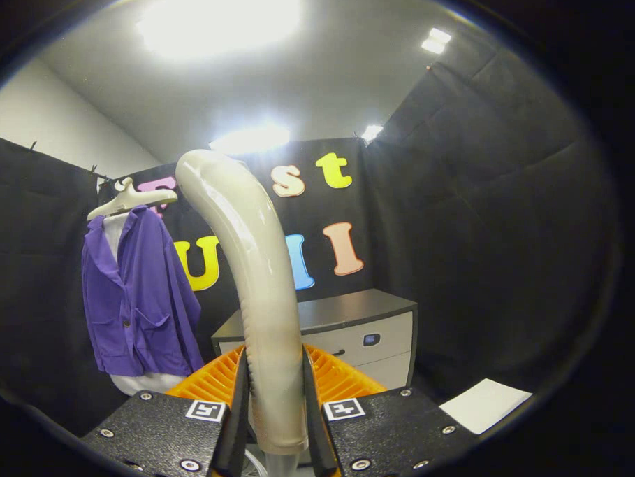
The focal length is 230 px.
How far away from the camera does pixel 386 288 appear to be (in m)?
1.044

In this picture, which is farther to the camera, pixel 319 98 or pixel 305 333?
pixel 319 98

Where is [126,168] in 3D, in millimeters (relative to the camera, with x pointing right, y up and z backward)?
(-2179, 1004, -1871)

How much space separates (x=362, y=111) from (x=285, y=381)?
342.8 cm

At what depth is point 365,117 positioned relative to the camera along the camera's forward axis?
286.3 cm

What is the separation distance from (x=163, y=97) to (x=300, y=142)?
1841 mm

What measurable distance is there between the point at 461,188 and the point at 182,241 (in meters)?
1.315

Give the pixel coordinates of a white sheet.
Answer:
(483, 403)

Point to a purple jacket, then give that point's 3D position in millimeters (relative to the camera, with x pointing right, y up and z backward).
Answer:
(135, 296), at (-464, -175, -439)

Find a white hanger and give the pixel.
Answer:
[132, 198]

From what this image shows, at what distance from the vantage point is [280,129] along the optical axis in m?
2.902

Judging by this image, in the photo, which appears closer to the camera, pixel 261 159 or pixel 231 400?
pixel 231 400

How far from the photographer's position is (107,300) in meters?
0.434

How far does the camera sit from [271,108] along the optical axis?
7.798 ft

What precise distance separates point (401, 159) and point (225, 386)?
1.121 m

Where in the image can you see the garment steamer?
(248, 265)

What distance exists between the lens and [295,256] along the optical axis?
1.107 metres

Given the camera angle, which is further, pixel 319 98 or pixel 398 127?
pixel 319 98

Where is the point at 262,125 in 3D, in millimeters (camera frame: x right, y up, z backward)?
(-679, 1789, -2729)

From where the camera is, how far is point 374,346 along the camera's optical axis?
493 mm

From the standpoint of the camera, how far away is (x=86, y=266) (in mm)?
437
